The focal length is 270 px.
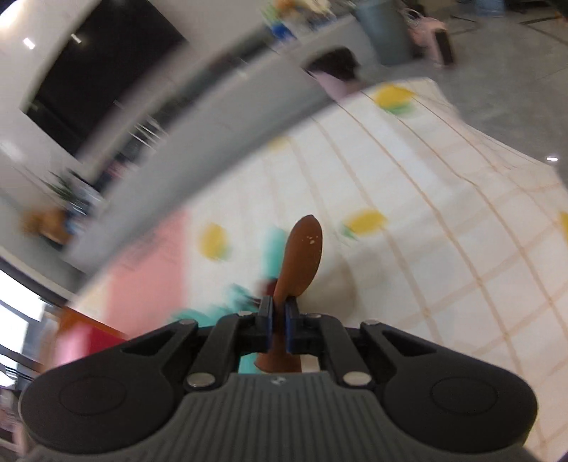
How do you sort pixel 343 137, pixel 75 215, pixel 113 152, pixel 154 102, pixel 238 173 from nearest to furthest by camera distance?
pixel 343 137
pixel 238 173
pixel 154 102
pixel 113 152
pixel 75 215

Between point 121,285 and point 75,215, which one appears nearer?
point 121,285

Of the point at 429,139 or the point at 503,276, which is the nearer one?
the point at 503,276

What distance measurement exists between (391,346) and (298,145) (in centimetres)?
35.1

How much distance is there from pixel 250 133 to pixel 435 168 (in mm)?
1424

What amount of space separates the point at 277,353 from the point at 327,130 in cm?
32.8

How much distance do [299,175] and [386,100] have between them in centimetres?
17.9

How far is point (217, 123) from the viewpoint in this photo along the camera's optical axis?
4.691 feet

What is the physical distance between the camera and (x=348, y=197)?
0.279 metres

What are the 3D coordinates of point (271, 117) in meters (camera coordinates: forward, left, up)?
(1.456, 0.051, 0.718)

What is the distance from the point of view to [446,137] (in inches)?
9.61

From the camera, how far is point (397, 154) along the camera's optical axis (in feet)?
0.869

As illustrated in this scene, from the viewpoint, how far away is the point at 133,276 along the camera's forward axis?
0.465 metres

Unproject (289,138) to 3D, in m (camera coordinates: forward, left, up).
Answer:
(0.399, -0.015, 0.158)

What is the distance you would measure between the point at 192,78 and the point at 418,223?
5.582ft

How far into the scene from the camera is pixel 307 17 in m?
1.123

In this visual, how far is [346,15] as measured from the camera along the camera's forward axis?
1.088 meters

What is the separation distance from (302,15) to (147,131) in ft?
4.084

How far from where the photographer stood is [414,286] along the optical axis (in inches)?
7.50

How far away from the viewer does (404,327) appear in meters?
0.180

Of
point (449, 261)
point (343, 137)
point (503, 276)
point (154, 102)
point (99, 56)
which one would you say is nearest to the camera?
point (503, 276)

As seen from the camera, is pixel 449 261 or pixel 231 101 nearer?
pixel 449 261

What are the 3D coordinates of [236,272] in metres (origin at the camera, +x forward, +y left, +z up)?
(0.318, 0.053, -0.040)
